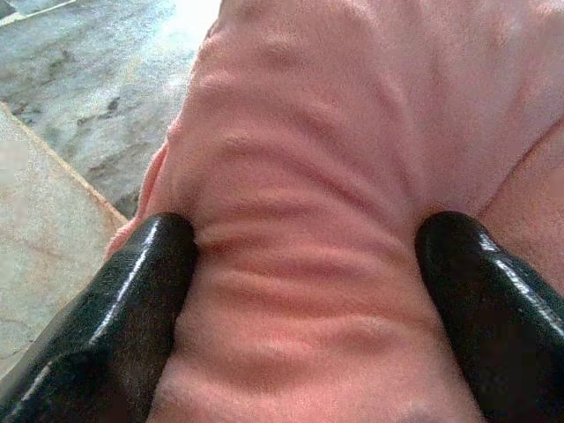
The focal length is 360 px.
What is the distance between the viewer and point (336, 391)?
0.07 meters

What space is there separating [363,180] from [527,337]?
0.04m

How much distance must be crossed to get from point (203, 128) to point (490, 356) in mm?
78

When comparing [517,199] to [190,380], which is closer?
[190,380]

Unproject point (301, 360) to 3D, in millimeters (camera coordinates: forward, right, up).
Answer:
(67, 3, -27)

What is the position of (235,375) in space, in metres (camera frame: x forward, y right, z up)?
(0.068, -0.009, -0.031)

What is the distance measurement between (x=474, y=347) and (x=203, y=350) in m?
0.05

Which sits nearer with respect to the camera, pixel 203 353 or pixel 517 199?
pixel 203 353

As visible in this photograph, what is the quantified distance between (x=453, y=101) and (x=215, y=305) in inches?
2.84

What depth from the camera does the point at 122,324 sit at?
0.06 m

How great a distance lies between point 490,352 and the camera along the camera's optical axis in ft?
0.22

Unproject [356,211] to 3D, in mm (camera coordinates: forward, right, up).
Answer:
(82, 16, 0)

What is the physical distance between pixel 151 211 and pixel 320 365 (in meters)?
0.06

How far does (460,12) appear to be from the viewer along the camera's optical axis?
8.5 centimetres

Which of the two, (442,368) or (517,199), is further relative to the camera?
(517,199)

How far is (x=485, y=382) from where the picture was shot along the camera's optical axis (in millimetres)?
70

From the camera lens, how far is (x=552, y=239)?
0.321 ft

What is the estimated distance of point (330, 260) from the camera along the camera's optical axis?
7.6 cm

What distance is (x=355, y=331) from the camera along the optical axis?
70 mm

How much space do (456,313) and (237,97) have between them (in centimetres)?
6.7

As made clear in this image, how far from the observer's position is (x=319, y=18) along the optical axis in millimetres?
80
